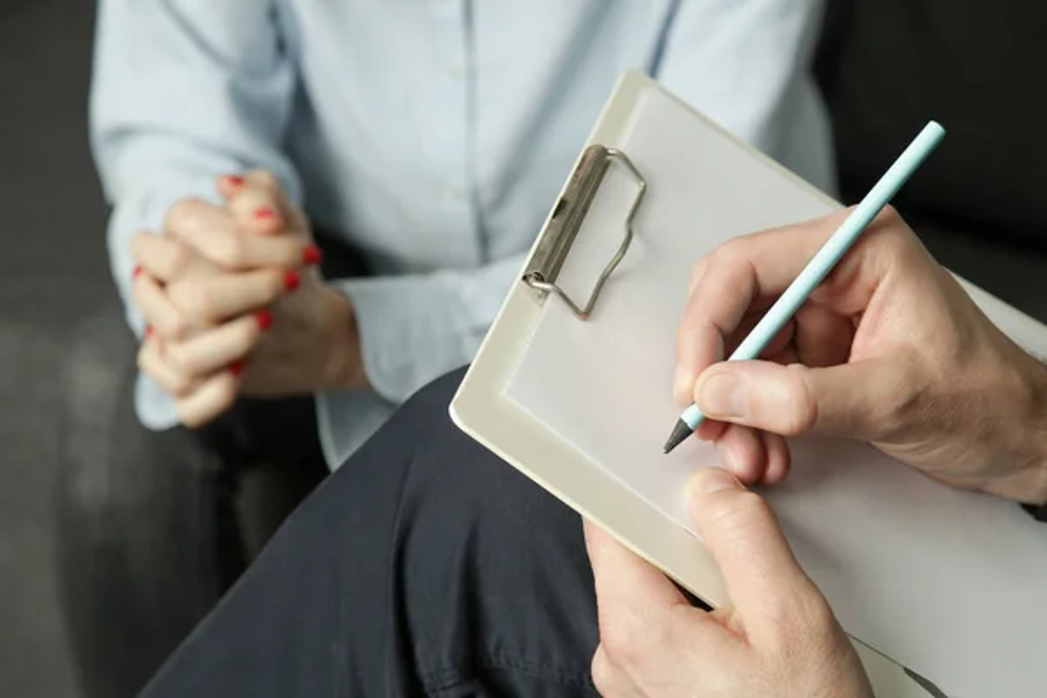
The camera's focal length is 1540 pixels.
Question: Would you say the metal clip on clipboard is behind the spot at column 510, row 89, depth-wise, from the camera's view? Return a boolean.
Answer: False

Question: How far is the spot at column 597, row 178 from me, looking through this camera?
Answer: Approximately 68.3 cm.

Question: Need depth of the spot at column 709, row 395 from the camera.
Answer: Approximately 64.0 cm.

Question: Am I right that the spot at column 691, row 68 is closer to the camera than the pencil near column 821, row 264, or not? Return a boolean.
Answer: False

